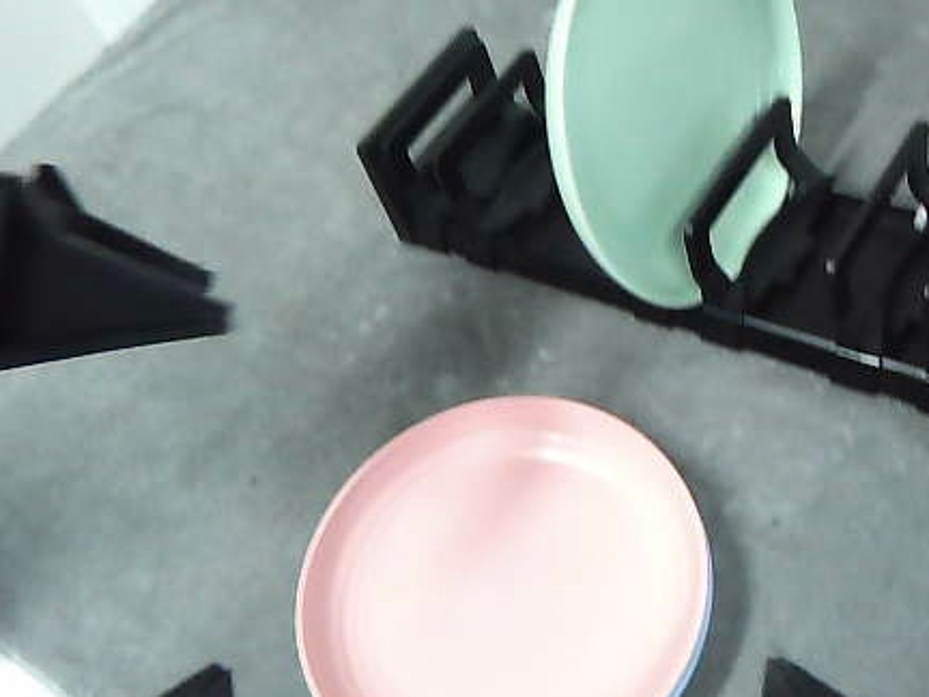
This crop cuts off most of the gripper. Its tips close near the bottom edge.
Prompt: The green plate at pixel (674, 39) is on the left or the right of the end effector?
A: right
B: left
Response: A

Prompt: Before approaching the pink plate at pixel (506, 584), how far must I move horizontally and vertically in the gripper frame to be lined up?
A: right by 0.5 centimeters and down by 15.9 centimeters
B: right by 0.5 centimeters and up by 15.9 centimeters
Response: A

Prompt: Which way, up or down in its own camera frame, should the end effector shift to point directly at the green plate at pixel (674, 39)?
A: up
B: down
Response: A

